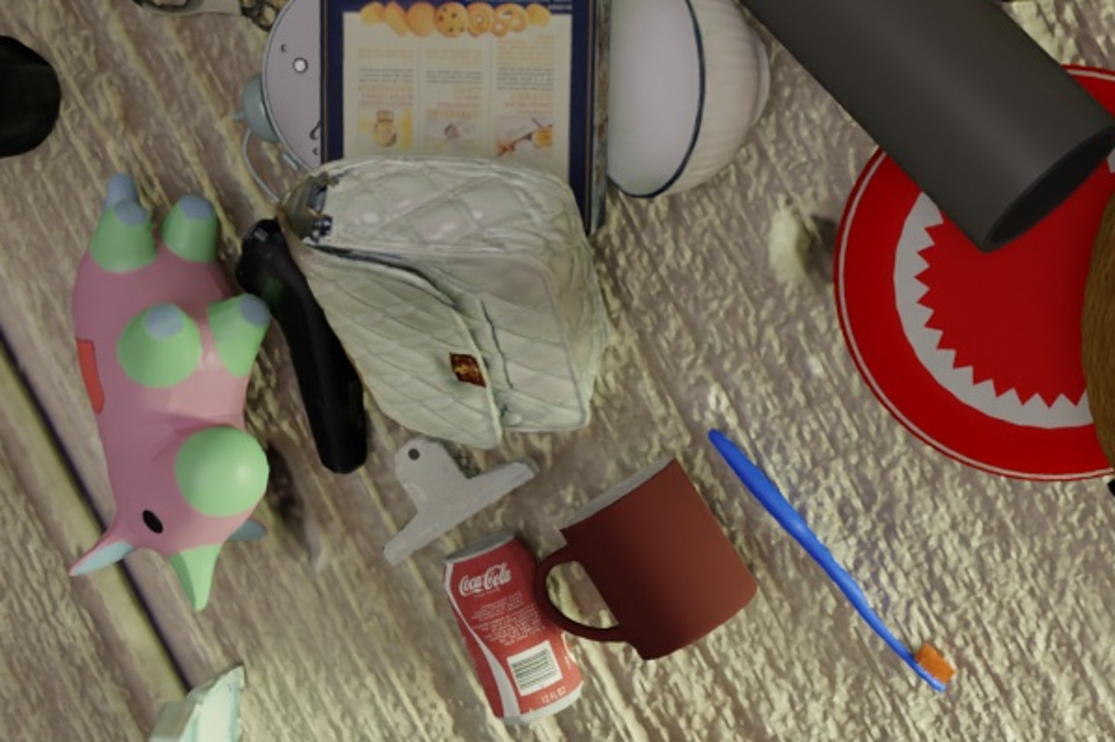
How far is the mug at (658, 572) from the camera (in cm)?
90.8
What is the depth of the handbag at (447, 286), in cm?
86.0
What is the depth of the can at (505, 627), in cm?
94.3
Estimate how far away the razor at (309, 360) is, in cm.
96.2
